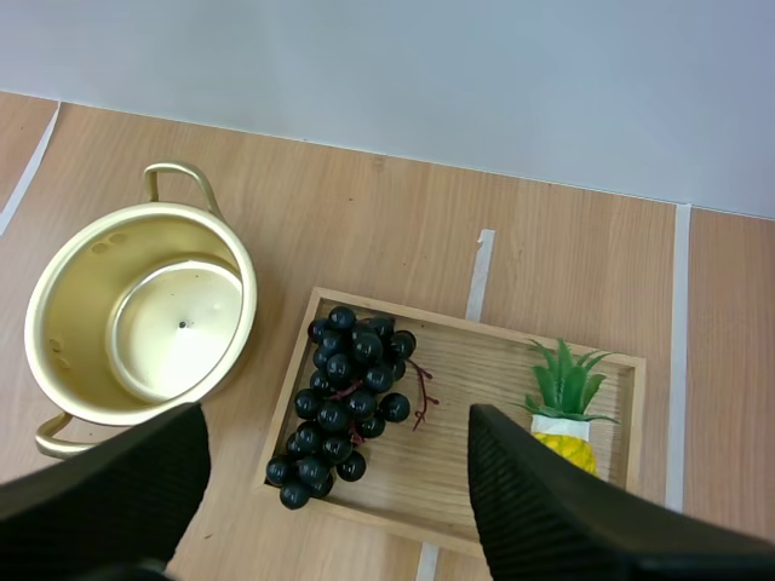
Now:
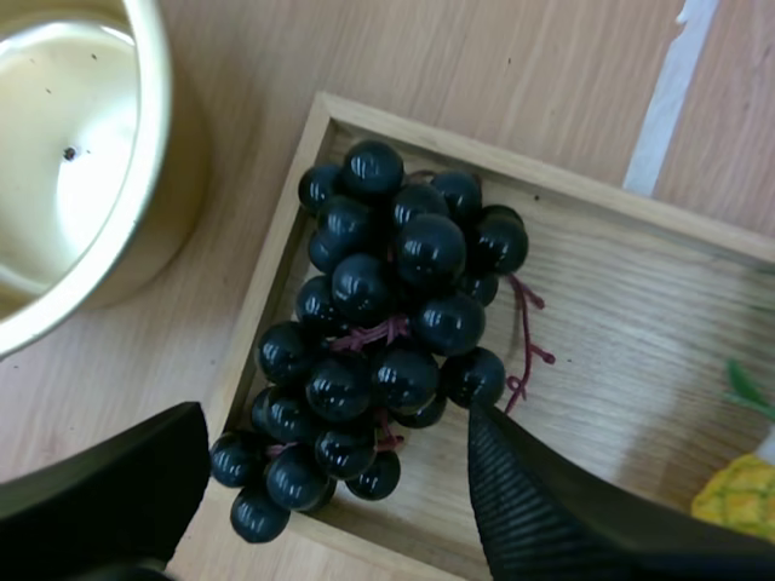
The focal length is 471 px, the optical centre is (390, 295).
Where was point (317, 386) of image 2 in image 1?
[322, 414]
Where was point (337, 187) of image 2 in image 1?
[326, 327]
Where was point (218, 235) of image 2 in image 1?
[262, 360]
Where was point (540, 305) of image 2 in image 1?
[430, 377]
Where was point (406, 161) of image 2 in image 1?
[357, 314]
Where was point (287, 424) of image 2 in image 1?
[308, 439]
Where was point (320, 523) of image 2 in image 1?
[325, 504]
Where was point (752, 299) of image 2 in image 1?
[531, 364]
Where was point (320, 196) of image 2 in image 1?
[318, 332]
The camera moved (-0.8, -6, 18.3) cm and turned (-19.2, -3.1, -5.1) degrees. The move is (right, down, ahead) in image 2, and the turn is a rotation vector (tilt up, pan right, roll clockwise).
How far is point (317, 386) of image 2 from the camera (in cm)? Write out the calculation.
Same point in image 1: (322, 414)
Lens distortion: small
With the camera's turn undone = (322, 414) rotated by (19.2, 3.1, 5.1) degrees = (346, 248)
Parallax in y = 248 - 386 = -138 px
Pixels from centre = 248 - 295 = -47 px
Depth = (focal length · move down - pixels from centre · move ahead) / parallax = (471 · (-6) - (-47) · 18.3) / (-138) = (-2826 - (-860.1)) / (-138) = -1965.9 / (-138) = 14.2 cm
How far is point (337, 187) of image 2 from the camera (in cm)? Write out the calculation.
Same point in image 1: (326, 327)
Lens distortion: small
With the camera's turn undone = (326, 327) rotated by (19.2, 3.1, 5.1) degrees = (355, 162)
Parallax in y = 162 - 187 = -25 px
Pixels from centre = 162 - 295 = -133 px
Depth = (focal length · move down - pixels from centre · move ahead) / parallax = (471 · (-6) - (-133) · 18.3) / (-25) = (-2826 - (-2433.9)) / (-25) = -392.1 / (-25) = 15.7 cm
